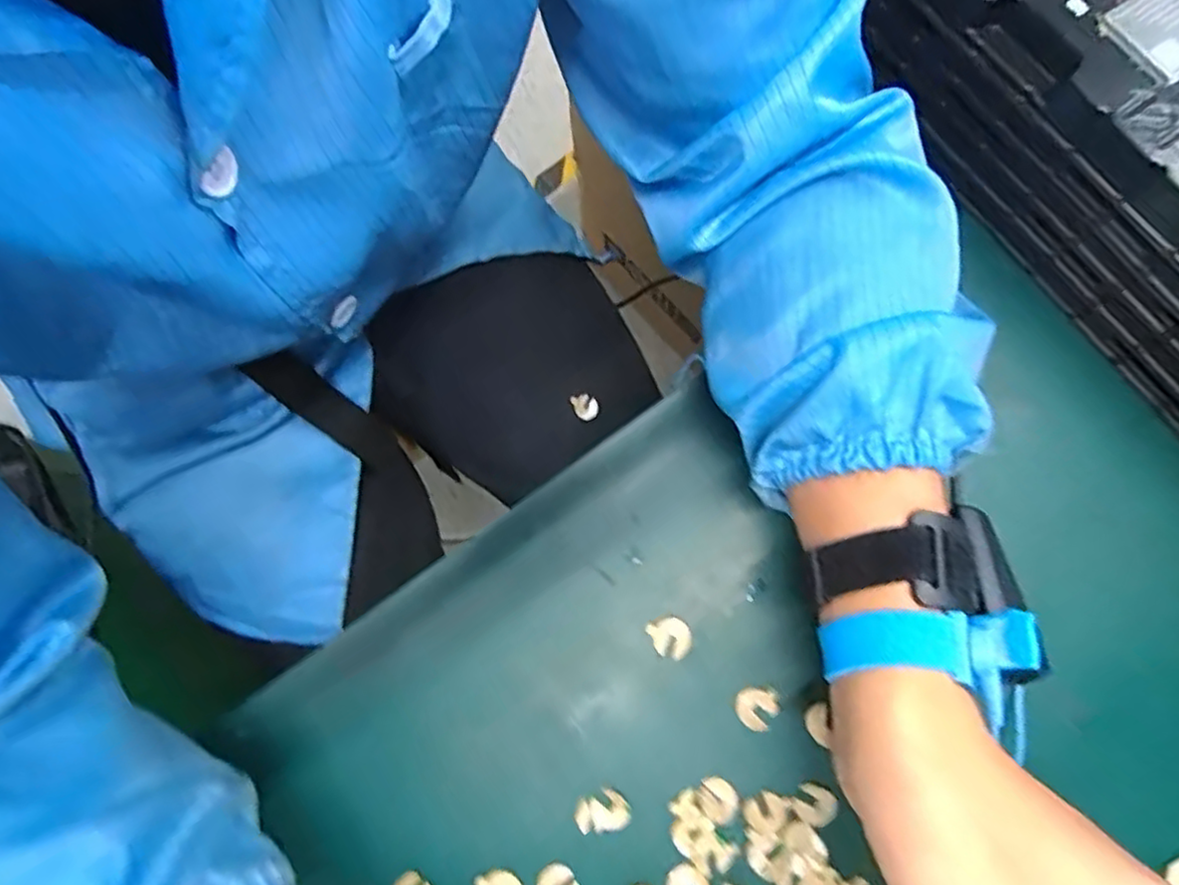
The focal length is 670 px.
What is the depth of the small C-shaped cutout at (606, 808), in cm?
30.2
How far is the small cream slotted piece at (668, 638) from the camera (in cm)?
31.7
